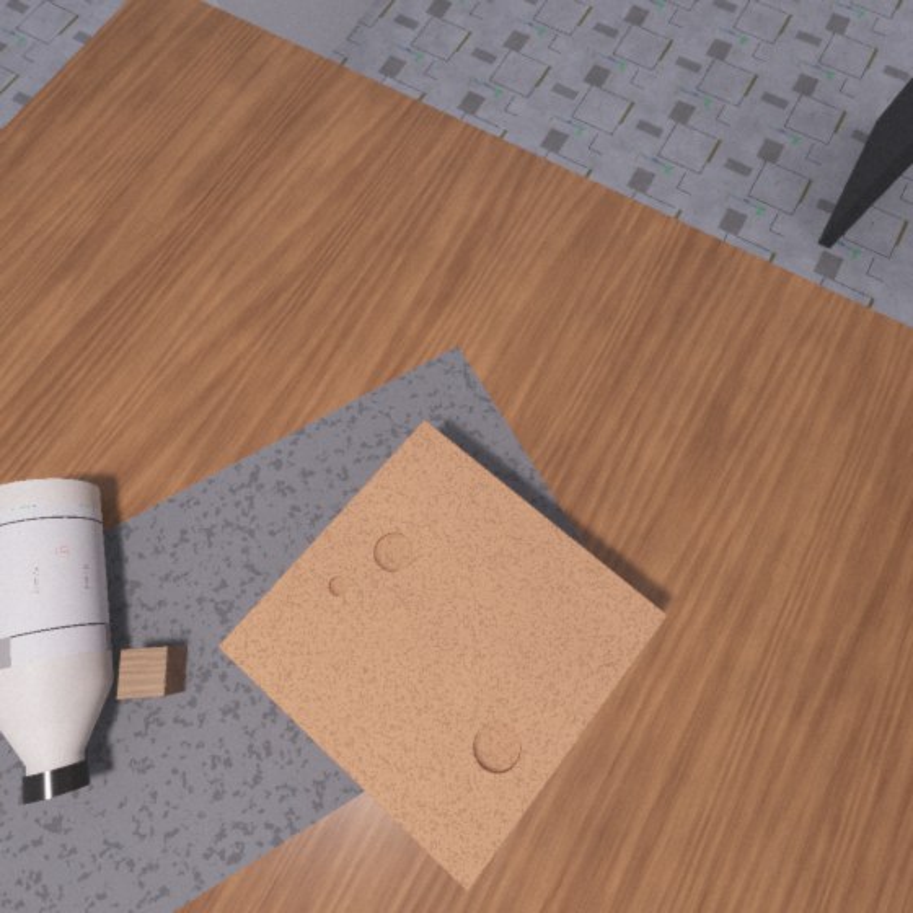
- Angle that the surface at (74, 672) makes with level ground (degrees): 53
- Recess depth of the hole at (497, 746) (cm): 0.5
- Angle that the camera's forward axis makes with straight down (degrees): 16
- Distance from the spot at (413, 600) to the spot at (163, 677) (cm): 15.1
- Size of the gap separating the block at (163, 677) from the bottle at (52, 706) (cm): 0.5
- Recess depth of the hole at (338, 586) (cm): 0.4
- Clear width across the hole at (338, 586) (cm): 1.0
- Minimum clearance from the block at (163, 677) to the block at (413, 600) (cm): 4.1
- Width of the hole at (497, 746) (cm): 2.4
